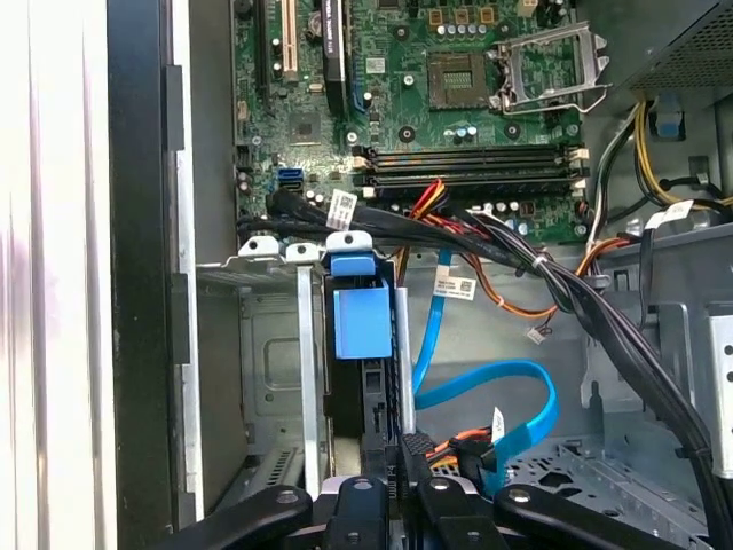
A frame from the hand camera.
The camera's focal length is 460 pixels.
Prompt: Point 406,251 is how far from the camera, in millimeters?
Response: 266 millimeters

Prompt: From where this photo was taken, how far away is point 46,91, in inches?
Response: 13.1 inches

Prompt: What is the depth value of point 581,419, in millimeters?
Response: 325 millimeters

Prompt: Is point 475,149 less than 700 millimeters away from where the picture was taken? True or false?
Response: True

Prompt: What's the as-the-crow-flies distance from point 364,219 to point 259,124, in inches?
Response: 5.1 inches

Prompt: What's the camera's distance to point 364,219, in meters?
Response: 0.243 meters

